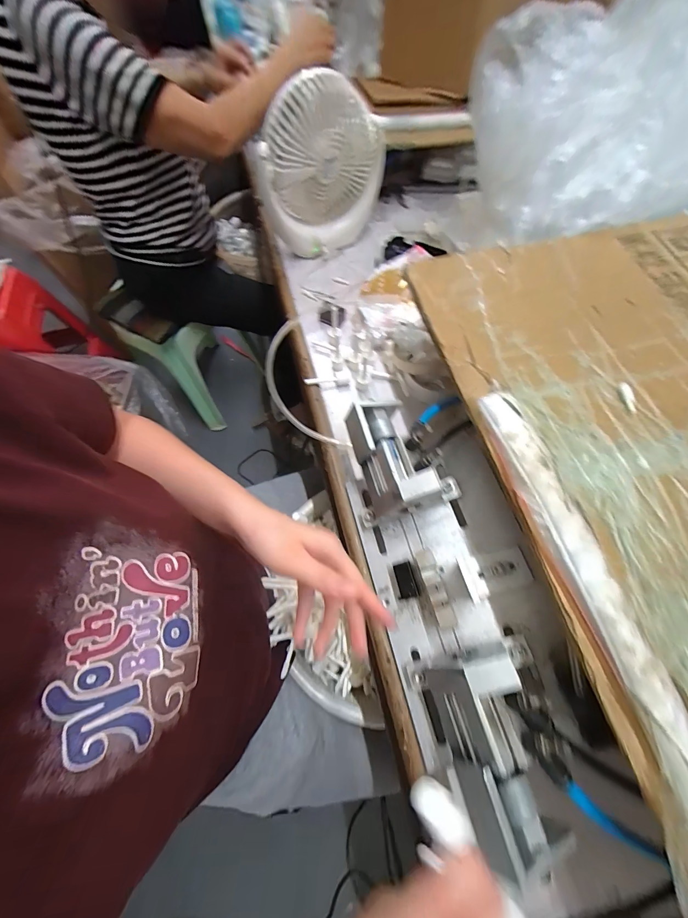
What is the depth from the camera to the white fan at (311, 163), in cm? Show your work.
Edges: (316, 67), (316, 257)
Physical size across the line of sight ≈ 29.9 cm
Size in the image = 257 - 67 = 190 px
Focal length ≈ 330 px
Depth = focal length · physical size / size in the image = 330 · 29.9 / 190 = 51.9 cm
